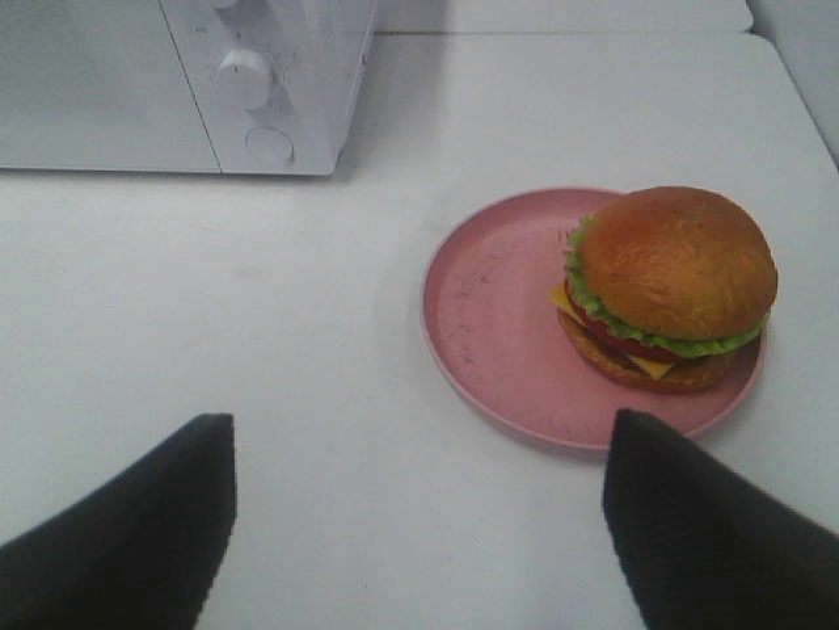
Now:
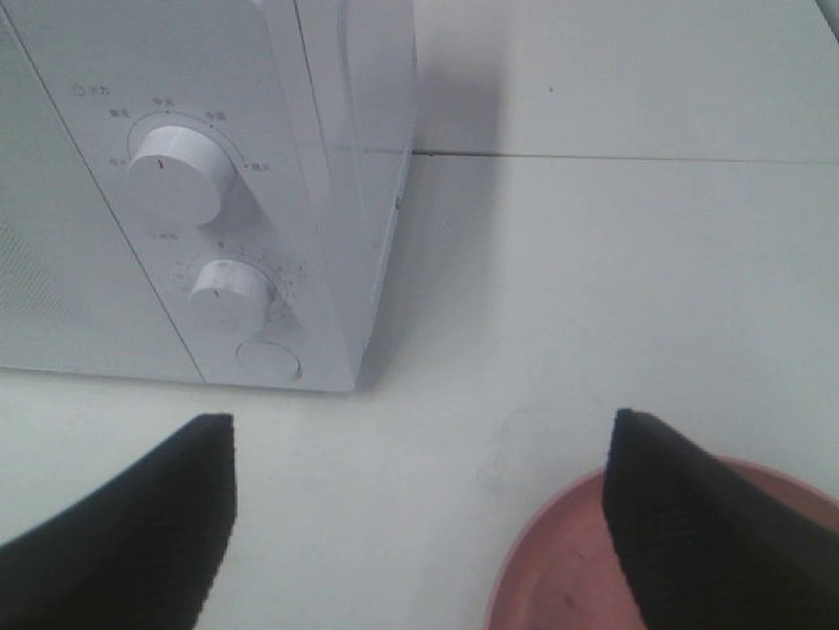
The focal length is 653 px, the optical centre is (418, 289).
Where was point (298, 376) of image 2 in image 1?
[292, 160]
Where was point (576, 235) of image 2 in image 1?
[502, 84]
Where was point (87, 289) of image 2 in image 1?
[139, 84]
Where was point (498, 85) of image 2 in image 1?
out of view
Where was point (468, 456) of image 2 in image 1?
[417, 216]
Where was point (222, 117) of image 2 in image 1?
out of view
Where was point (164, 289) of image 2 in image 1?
[196, 80]
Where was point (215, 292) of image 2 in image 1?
[235, 67]
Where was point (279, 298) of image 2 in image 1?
[278, 83]
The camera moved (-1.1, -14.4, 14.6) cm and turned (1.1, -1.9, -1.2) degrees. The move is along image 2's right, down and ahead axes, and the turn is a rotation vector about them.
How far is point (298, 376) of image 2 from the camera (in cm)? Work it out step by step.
Same point in image 1: (292, 160)
Lens distortion: small
Without the rotation = (292, 160) rotated by (-1.1, 1.9, 1.2) degrees = (317, 171)
Disparity in y = 171 - 376 = -205 px
Pixels from centre = 171 - 289 = -118 px
Depth = (focal length × move down - pixels from centre × move ahead) / disparity = (653 × (-14.4) - (-118) × 14.6) / (-205) = (-9403.2 - (-1722.8)) / (-205) = -7680.4 / (-205) = 37.5 cm
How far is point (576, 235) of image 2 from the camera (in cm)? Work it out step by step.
Same point in image 1: (502, 84)
Lens distortion: small
Without the rotation = (502, 84) rotated by (-1.1, 1.9, 1.2) degrees = (528, 99)
Disparity in y = 99 - 235 = -136 px
Pixels from centre = 99 - 289 = -190 px
Depth = (focal length × move down - pixels from centre × move ahead) / disparity = (653 × (-14.4) - (-190) × 14.6) / (-136) = (-9403.2 - (-2774)) / (-136) = -6629.2 / (-136) = 48.7 cm
